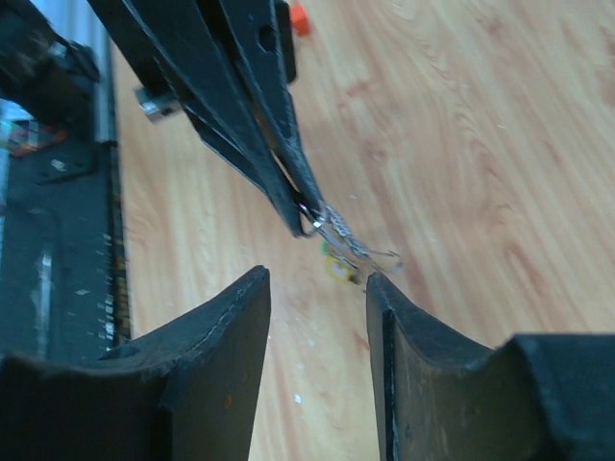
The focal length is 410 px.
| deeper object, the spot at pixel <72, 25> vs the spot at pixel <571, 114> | The spot at pixel <72, 25>. |
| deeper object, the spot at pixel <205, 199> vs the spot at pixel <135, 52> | The spot at pixel <205, 199>. |
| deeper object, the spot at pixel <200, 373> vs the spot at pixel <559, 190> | The spot at pixel <559, 190>. |
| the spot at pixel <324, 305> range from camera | 375 millimetres. |
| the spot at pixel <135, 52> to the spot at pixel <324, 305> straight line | 266 millimetres. |
